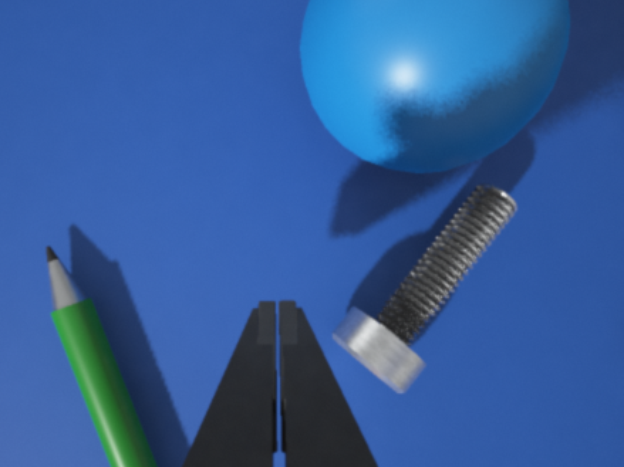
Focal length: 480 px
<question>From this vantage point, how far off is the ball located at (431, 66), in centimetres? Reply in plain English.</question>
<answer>Roughly 11.4 centimeters from the viewpoint.</answer>
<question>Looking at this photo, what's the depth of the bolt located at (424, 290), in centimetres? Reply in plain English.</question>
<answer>16.2 centimeters, roughly.</answer>
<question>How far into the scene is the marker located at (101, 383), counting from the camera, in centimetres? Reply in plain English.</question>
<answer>Somewhere near 15.1 centimeters.</answer>
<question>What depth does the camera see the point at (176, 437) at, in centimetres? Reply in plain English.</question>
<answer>Close to 16.7 centimeters.</answer>
